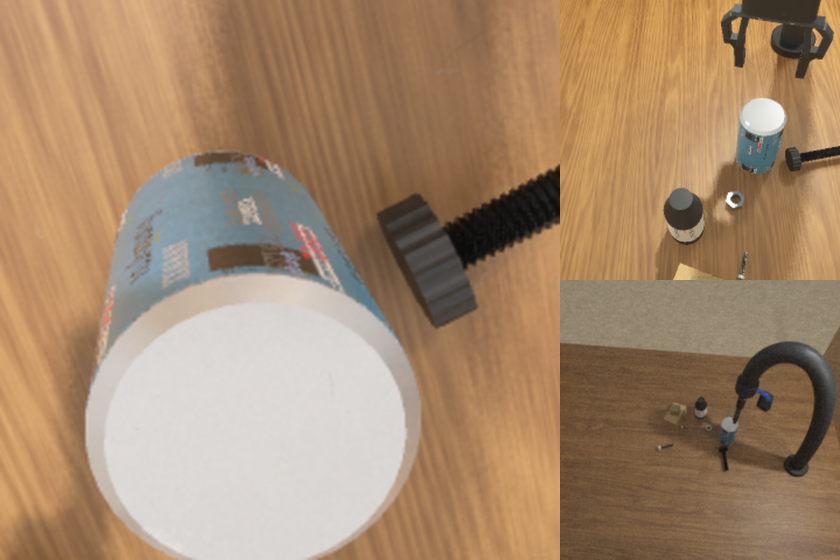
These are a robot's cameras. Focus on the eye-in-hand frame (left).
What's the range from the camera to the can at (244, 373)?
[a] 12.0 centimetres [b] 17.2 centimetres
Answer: b
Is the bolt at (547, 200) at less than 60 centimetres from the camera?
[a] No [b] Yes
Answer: b
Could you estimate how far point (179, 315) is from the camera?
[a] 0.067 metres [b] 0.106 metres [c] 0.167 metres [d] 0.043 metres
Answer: c
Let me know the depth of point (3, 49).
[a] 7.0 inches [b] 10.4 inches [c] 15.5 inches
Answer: b
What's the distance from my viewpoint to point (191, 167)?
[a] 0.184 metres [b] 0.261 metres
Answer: b
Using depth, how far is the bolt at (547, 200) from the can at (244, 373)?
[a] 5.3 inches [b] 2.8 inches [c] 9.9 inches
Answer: a
